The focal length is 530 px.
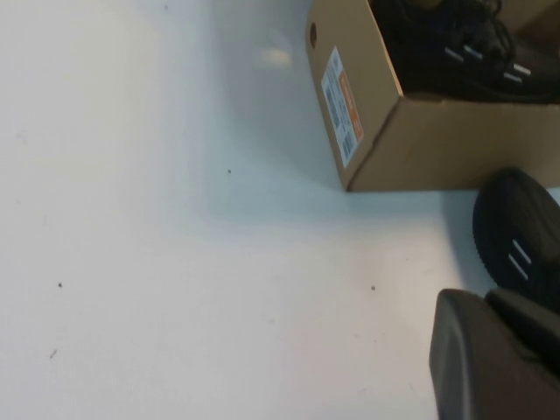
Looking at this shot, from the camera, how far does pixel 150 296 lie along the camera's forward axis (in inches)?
15.72

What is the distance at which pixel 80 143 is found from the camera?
1.489ft

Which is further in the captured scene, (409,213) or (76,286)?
(409,213)

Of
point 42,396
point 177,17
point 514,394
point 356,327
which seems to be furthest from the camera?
point 177,17

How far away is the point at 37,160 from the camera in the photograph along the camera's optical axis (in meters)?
0.437

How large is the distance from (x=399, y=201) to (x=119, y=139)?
257 mm

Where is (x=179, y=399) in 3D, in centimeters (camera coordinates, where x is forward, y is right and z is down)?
(36.7, -6.7, 12.2)

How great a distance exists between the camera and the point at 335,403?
38.7cm

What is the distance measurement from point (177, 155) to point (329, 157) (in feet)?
0.461

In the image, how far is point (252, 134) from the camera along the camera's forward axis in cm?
49.6

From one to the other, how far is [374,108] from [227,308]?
18.8 centimetres

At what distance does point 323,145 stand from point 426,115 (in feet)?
0.405

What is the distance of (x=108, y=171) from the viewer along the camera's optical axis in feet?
1.462

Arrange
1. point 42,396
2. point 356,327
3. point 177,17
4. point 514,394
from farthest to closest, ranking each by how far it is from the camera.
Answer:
1. point 177,17
2. point 356,327
3. point 42,396
4. point 514,394

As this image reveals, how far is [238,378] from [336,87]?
0.264 metres

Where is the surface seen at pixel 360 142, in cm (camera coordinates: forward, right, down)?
(43.4, 6.9, -6.5)

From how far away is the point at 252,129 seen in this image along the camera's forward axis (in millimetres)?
499

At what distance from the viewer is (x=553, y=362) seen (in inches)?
3.16

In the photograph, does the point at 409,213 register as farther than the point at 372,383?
Yes

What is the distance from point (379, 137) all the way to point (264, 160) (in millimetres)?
114

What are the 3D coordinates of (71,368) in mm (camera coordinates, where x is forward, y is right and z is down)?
(363, -139, 100)

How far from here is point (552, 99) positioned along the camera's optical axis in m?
0.558
